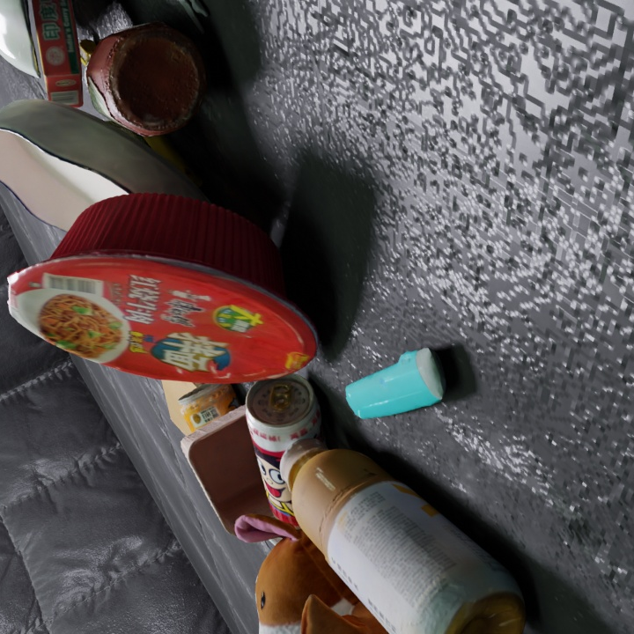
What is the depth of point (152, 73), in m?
0.493
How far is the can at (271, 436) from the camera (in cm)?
60.9
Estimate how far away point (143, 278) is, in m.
0.476
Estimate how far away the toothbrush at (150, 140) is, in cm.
62.3
